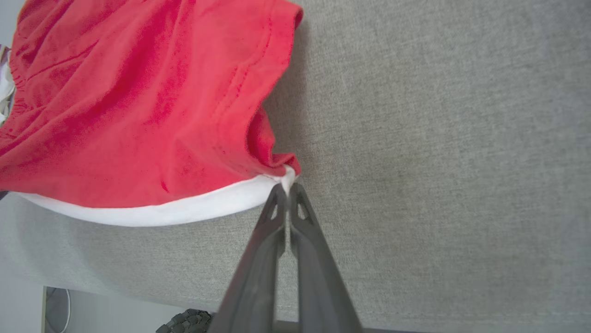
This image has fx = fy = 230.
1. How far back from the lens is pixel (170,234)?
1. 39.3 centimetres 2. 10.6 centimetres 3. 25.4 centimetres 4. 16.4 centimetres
4
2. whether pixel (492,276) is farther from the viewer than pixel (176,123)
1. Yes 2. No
2
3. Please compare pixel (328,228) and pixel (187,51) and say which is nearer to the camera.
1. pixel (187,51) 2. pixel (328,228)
2
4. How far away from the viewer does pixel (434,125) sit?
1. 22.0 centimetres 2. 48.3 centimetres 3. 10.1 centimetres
3
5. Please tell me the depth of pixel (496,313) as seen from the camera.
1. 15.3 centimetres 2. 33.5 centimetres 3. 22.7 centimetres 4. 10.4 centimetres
4
